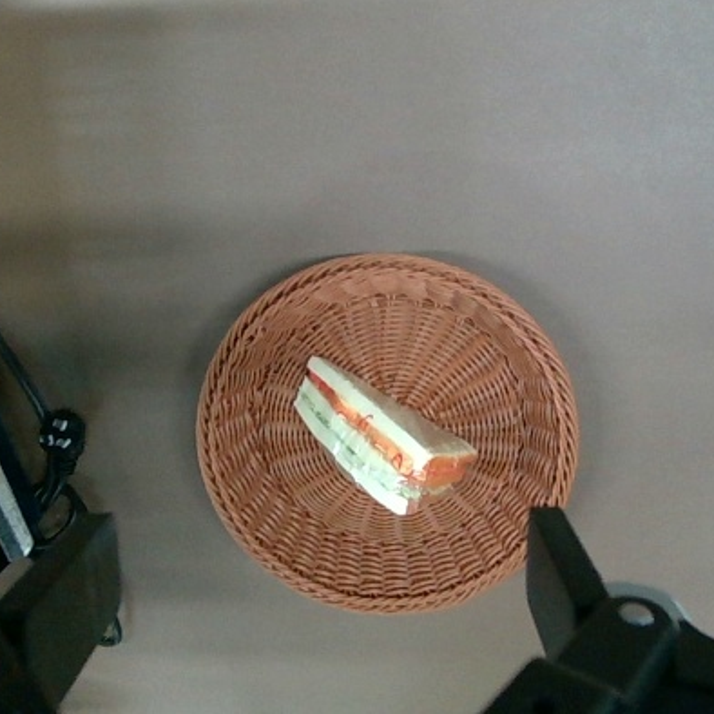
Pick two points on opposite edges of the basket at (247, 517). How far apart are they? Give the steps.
True span ≈ 28.9 cm
Opposite edges: (281, 578), (491, 285)
Apparent span = √((491 - 281)² + (578 - 285)²) = 360 px
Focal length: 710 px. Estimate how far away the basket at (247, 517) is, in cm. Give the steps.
Depth = focal length · true span / apparent span = 710 · 28.9 / 360 = 57.0 cm
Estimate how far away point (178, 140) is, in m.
0.554
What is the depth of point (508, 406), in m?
0.573
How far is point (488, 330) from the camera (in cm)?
55.5
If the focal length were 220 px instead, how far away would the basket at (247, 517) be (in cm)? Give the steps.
Depth = focal length · true span / apparent span = 220 · 28.9 / 360 = 17.7 cm
